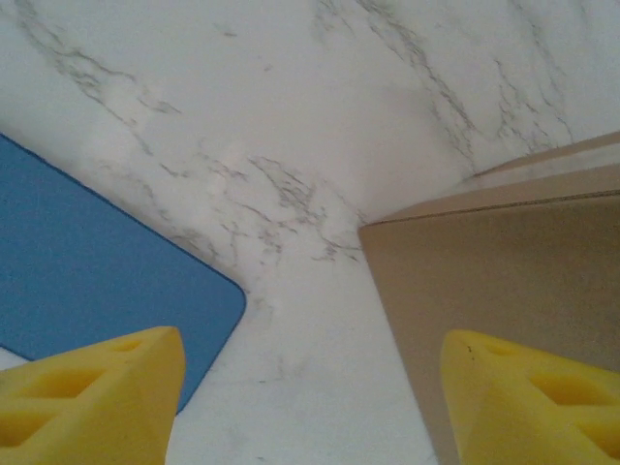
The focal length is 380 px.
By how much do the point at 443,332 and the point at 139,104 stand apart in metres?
0.176

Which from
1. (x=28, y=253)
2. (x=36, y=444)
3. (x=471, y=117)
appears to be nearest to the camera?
(x=36, y=444)

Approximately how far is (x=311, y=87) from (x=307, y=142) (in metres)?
0.031

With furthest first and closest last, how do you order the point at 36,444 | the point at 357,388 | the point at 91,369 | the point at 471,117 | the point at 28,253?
the point at 471,117 → the point at 357,388 → the point at 28,253 → the point at 91,369 → the point at 36,444

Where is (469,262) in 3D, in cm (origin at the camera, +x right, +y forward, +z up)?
(5.8, 13.7, -1.1)

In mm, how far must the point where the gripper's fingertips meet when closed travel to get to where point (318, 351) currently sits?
113

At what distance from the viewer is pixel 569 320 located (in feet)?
0.347

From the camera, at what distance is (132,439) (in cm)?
7.1

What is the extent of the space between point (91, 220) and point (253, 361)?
101 mm

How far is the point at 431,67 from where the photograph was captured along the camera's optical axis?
0.779ft

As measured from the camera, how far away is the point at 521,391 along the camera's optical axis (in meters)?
0.063

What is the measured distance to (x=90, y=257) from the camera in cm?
16.3

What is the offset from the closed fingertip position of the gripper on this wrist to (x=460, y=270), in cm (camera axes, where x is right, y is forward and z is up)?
(5.6, 4.8, 1.5)

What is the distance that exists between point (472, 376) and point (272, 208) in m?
0.138

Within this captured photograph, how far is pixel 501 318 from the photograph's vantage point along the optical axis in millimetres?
131

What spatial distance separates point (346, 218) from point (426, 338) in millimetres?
75

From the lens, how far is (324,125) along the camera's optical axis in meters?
0.211

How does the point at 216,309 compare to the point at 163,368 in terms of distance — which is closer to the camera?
the point at 163,368

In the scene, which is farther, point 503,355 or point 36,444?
point 503,355

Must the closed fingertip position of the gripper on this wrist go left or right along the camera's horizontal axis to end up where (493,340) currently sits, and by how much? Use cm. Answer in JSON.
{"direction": "right", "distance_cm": 4.0}

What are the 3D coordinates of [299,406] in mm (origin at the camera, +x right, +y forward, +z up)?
(-5, 198, -92)

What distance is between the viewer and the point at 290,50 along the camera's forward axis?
0.206 meters

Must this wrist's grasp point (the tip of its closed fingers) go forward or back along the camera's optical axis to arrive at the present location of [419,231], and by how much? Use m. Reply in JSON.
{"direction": "forward", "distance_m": 0.063}

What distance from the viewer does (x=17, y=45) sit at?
16.4 centimetres

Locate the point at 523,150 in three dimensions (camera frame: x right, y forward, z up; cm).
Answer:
(14.9, 26.0, 5.6)

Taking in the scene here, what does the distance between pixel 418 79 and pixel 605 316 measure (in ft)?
0.591

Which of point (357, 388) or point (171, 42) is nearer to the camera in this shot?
point (171, 42)
